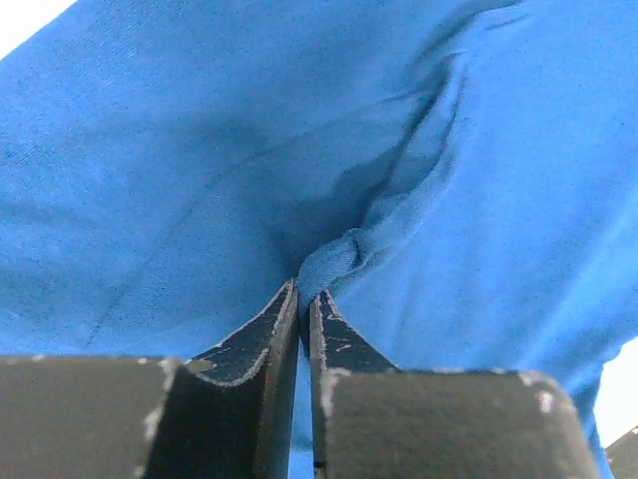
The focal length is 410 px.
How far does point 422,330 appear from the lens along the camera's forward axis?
8.05 inches

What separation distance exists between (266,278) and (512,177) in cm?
12.3

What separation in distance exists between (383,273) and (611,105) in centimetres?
13.5

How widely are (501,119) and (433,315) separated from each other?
9.8 cm

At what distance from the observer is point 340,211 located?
168mm

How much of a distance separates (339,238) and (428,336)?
81 mm

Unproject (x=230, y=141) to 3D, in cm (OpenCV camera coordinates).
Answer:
(-3.2, -3.6, 14.9)

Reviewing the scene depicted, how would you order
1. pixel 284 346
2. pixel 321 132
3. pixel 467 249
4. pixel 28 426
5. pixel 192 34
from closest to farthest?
pixel 28 426 → pixel 284 346 → pixel 192 34 → pixel 321 132 → pixel 467 249

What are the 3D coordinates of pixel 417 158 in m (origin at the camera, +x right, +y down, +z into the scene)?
(0.041, -0.034, 0.169)

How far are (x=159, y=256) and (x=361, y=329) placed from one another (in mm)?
97

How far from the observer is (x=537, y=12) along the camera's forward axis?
0.163 meters

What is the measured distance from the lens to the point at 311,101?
15.3cm

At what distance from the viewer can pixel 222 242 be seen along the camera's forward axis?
0.156 meters

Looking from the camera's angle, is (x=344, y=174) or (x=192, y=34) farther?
(x=344, y=174)

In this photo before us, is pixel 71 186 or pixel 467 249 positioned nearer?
pixel 71 186

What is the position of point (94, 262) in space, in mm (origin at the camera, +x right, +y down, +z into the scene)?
(-81, 8, 145)

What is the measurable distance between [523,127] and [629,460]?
30.5 cm

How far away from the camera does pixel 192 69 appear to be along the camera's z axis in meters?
0.138

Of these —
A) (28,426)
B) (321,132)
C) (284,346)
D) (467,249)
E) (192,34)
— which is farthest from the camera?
(467,249)

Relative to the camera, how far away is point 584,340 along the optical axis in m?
0.240

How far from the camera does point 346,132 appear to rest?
161mm

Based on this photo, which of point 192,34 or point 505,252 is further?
point 505,252

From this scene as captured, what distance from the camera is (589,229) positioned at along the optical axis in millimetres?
207
